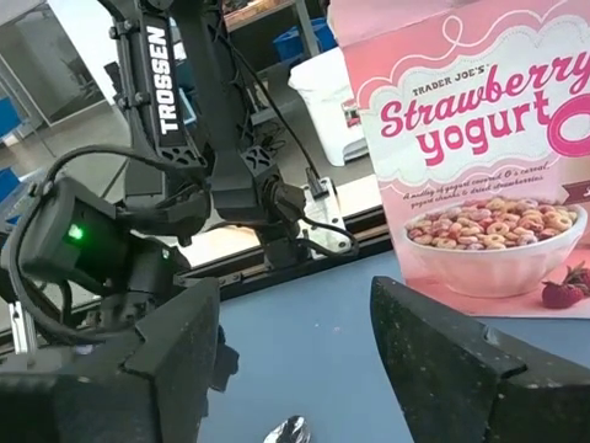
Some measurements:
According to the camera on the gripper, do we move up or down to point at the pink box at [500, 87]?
Up
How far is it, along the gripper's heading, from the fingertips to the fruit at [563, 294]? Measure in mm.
About 182 mm
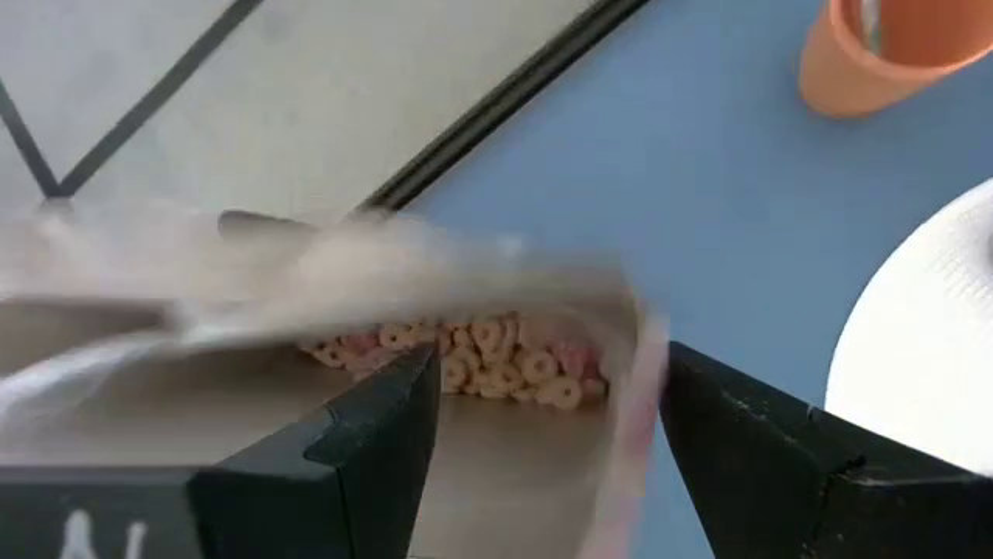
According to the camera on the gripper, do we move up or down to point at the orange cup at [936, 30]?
Up
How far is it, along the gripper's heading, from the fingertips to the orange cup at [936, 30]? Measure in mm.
About 207 mm
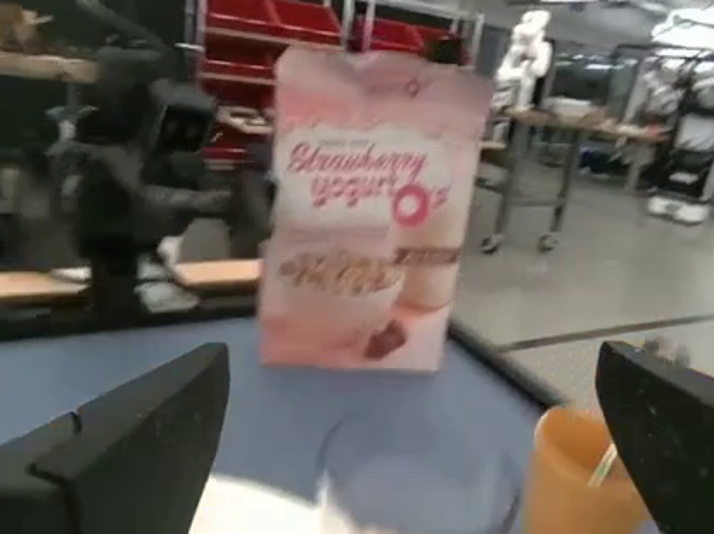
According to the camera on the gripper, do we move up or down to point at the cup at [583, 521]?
Down
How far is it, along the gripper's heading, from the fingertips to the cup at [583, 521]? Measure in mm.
About 158 mm
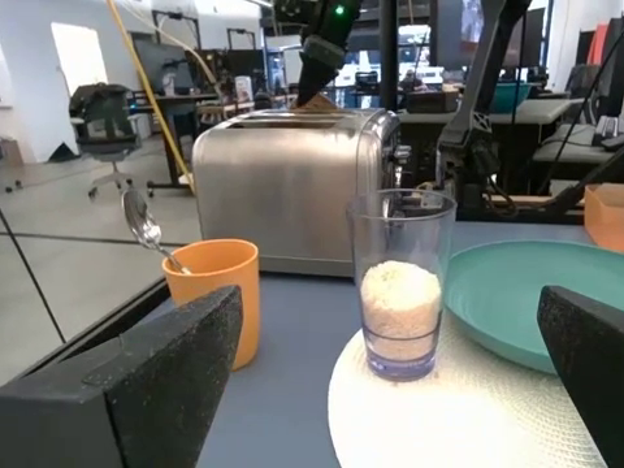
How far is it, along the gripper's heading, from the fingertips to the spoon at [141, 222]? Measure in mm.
About 236 mm
